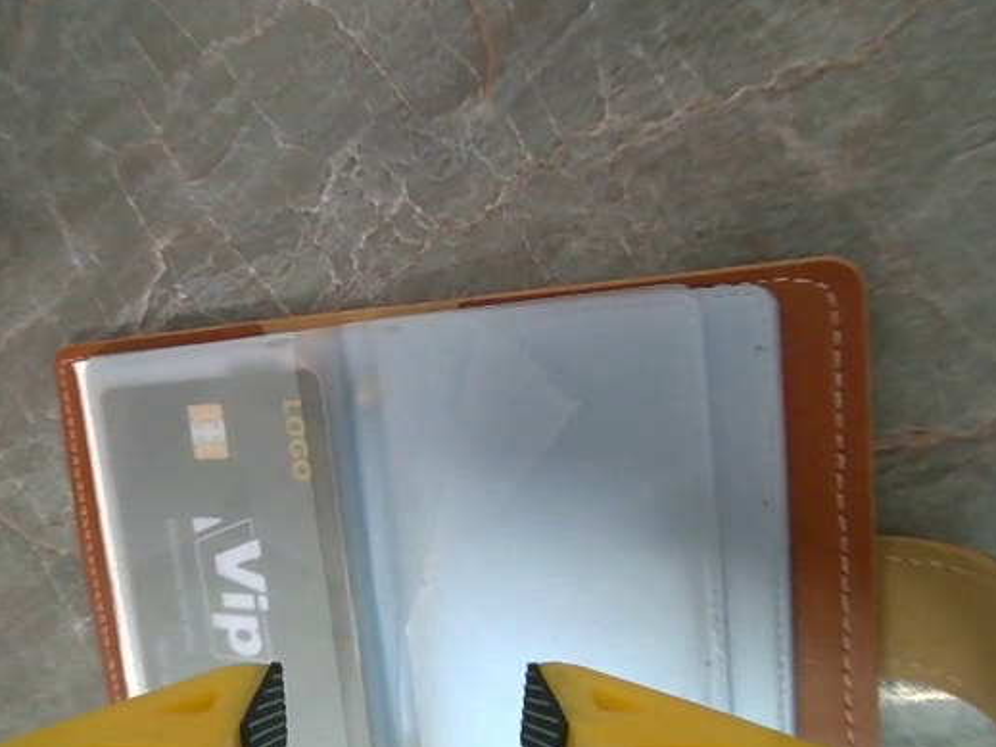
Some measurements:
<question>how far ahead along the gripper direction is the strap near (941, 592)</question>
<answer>0.6 inches</answer>
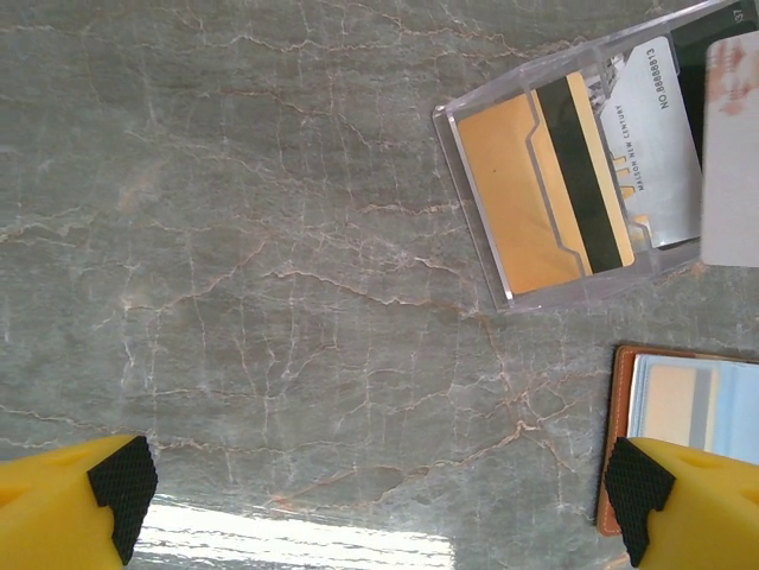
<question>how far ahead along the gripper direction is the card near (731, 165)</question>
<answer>4.4 inches</answer>
